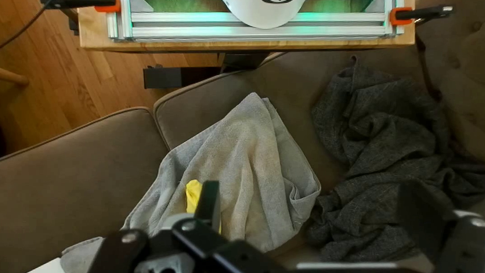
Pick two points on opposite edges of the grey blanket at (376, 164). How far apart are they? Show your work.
Physical span ≈ 46.3 cm
Edge pixels: (312, 221), (440, 109)
Span in the image = √((440 - 312)² + (221 - 109)²) = 170 px
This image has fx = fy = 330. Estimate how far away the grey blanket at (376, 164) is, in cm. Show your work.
Depth = focal length · physical span / span in the image = 330 · 46.3 / 170 = 89.9 cm
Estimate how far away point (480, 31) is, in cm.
71.7
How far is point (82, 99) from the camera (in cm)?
130.4
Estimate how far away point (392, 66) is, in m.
0.93
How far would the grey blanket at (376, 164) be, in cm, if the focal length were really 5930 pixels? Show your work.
Depth = focal length · physical span / span in the image = 5930 · 46.3 / 170 = 1615.1 cm
